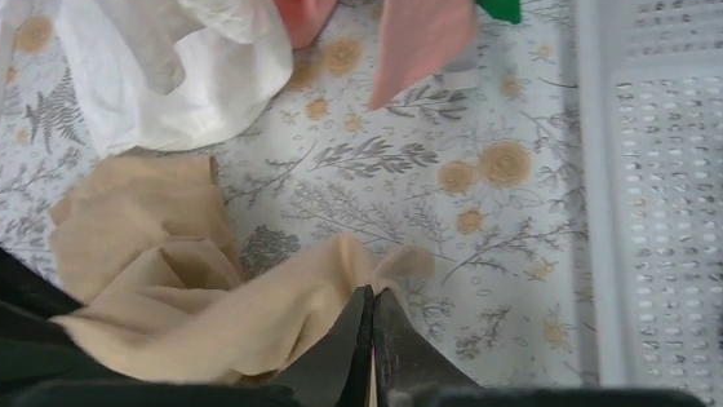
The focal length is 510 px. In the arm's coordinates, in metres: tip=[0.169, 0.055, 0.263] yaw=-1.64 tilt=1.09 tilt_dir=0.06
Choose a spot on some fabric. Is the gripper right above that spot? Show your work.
Fabric: at (142, 238)
Going straight down, the gripper lands at: (455, 326)
Error right in the picture ≈ -0.238 m
Error up in the picture ≈ 0.068 m
Picture right, in the arm's axes = (cos(yaw), sin(yaw)) = (cos(-1.64), sin(-1.64)) = (-0.069, -0.998)
Picture up, in the arm's axes = (-sin(yaw), cos(yaw)) = (0.998, -0.069)
Move = error right × picture right + error up × picture up = -0.238 × (-0.069, -0.998) + 0.068 × (0.998, -0.069) = (0.084, 0.233) m
Goal = tip + move = (0.169, 0.055) + (0.084, 0.233) = (0.253, 0.288) m
Distance to move = √(0.084² + 0.233²) = 0.248 m
Lined up (within 0.02 m)? 0.248 ≥ 0.02, so no
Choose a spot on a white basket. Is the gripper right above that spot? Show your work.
White basket: at (681, 12)
Going straight down, the gripper lands at: (455, 326)
Error right in the picture ≈ 0.170 m
Error up in the picture ≈ 0.214 m
Picture right, in the arm's axes = (cos(yaw), sin(yaw)) = (cos(-1.64), sin(-1.64)) = (-0.069, -0.998)
Picture up, in the arm's axes = (-sin(yaw), cos(yaw)) = (0.998, -0.069)
Move = error right × picture right + error up × picture up = 0.170 × (-0.069, -0.998) + 0.214 × (0.998, -0.069) = (0.202, -0.184) m
Goal = tip + move = (0.169, 0.055) + (0.202, -0.184) = (0.371, -0.129) m
Distance to move = √(0.202² + (-0.184)²) = 0.273 m
Lined up (within 0.02 m)? 0.273 ≥ 0.02, so no
